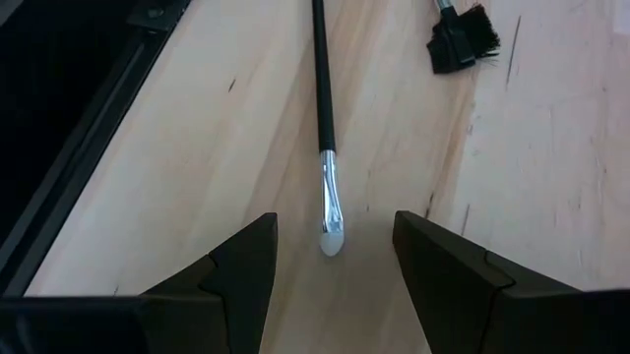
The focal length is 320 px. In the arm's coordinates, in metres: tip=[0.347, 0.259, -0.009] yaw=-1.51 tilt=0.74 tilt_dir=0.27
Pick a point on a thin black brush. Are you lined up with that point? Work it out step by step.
Thin black brush: at (325, 128)
Spot straight below the gripper: (345, 229)
Gap right in the image ≈ -0.006 m
Gap up in the image ≈ 0.035 m
Image right, in the arm's axes = (cos(yaw), sin(yaw)) = (cos(-1.51), sin(-1.51)) = (0.061, -0.998)
Image up, in the arm's axes = (-sin(yaw), cos(yaw)) = (0.998, 0.061)
Move = gap right * image right + gap up * image up = -0.006 * (0.061, -0.998) + 0.035 * (0.998, 0.061) = (0.035, 0.008) m
Goal = tip + move = (0.347, 0.259) + (0.035, 0.008) = (0.382, 0.267) m
Length of the move = sqrt(0.035^2 + 0.008^2) = 0.036 m
Lined up (within 0.02 m)? 0.036 >= 0.02, so no
